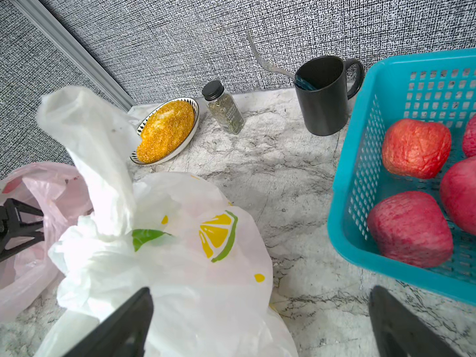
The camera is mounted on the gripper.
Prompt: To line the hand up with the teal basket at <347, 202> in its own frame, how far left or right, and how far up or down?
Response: Right: 0.085m, down: 0.036m.

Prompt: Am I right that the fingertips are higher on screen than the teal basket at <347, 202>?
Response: No.

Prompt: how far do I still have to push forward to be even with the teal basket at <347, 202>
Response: 0.128m.

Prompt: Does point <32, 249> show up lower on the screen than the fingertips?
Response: No.

